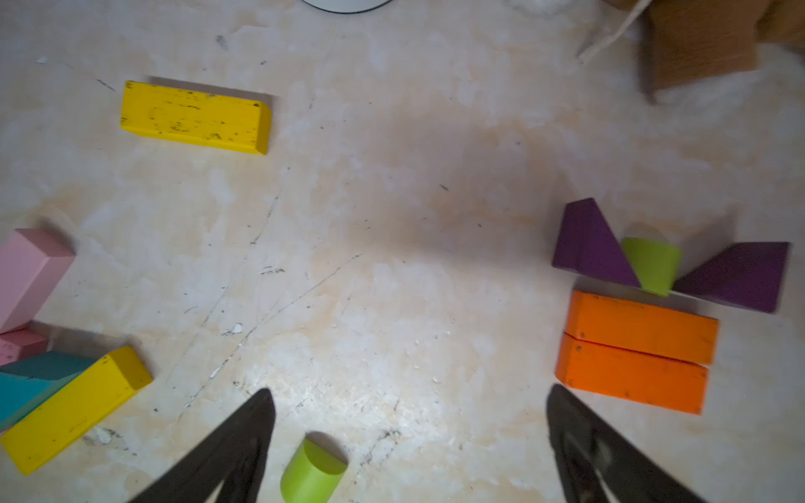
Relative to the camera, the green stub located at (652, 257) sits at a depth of 0.187 meters.
